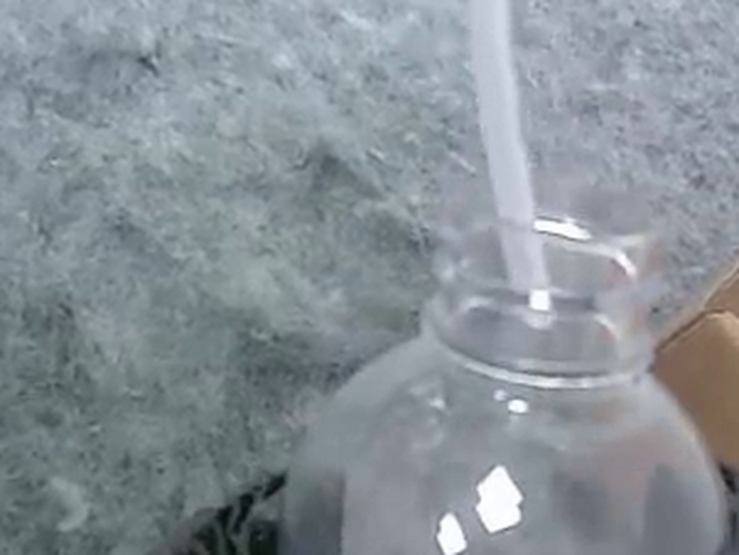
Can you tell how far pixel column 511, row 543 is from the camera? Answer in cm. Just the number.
10.4
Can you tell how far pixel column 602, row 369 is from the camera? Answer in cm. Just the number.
10.5
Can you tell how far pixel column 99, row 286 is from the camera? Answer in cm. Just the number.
19.8
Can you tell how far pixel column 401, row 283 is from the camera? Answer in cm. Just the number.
22.2
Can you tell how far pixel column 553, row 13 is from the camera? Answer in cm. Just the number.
28.0
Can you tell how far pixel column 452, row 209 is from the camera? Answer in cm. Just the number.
23.6
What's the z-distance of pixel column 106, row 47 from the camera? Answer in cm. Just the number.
22.2
